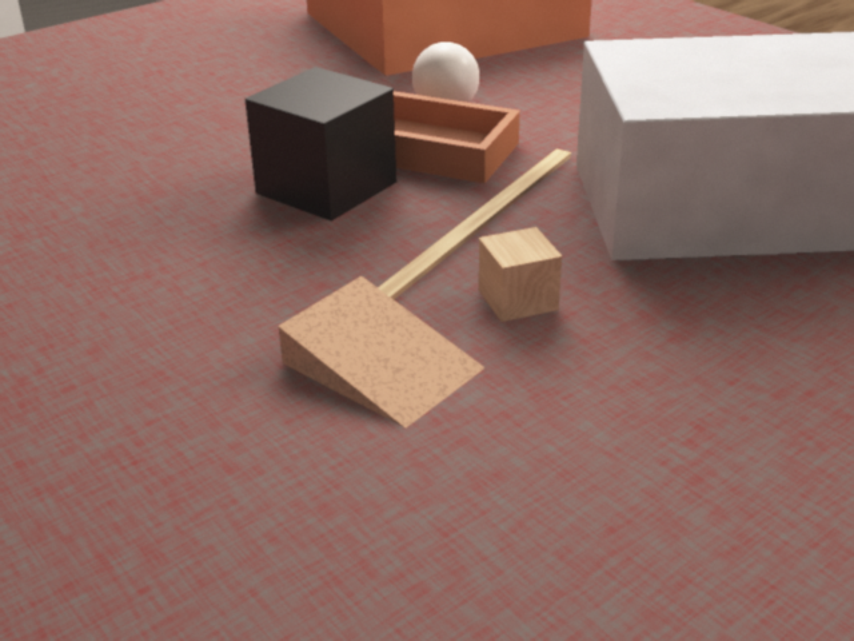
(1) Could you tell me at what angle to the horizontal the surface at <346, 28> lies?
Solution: 90°
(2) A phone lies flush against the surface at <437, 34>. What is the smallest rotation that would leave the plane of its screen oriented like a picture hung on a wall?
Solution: 0°
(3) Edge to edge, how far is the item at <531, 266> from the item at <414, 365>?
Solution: 0.03 m
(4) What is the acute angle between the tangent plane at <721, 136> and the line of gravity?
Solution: 0°
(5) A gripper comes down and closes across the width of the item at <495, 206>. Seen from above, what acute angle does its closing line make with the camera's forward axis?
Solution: 57°
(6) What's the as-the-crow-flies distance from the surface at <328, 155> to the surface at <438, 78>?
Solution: 0.14 m
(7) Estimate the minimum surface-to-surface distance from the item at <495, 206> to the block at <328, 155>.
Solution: 0.06 m
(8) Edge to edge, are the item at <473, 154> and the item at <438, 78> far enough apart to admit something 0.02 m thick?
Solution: No
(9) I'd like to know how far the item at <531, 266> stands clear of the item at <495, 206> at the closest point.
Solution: 0.03 m
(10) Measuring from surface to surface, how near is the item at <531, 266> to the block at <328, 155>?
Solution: 0.10 m
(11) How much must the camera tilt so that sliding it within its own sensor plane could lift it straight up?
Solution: 34°
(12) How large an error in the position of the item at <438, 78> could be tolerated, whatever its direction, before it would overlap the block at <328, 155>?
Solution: 0.08 m
